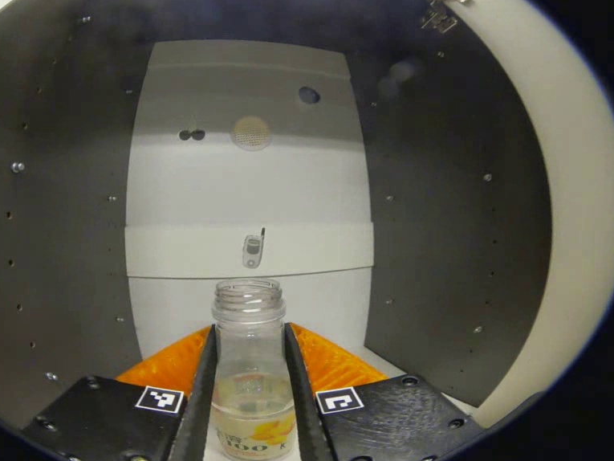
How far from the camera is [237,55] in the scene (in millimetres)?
320

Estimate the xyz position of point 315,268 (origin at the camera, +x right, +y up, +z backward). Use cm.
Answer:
(1.3, -5.7, -33.9)

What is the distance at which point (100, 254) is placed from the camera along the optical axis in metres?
0.19

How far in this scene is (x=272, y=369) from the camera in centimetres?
11.4

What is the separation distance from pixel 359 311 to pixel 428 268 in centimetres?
14.8

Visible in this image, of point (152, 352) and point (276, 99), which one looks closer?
point (152, 352)

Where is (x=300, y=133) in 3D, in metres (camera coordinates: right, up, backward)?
(-0.005, 0.156, -0.344)

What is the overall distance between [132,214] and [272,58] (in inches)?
14.19

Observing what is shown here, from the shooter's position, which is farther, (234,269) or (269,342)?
(234,269)

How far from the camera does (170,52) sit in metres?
0.28

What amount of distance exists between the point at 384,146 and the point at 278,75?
0.21 m

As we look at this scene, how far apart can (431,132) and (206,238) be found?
11.56 inches

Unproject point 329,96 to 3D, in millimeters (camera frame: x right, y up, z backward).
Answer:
(46, 244, -367)

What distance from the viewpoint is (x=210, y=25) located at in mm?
256

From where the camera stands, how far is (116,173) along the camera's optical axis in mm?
226

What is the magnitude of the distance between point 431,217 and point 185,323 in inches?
12.69

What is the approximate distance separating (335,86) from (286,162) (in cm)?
19.5

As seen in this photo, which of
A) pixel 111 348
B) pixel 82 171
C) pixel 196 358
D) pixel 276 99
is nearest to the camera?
pixel 196 358

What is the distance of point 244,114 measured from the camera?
0.32 metres

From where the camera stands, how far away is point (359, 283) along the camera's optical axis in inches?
14.34

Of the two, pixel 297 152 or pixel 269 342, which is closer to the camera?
pixel 269 342

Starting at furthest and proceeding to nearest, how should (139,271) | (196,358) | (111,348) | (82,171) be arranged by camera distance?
(139,271) → (111,348) → (82,171) → (196,358)

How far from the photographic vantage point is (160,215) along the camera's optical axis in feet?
0.90
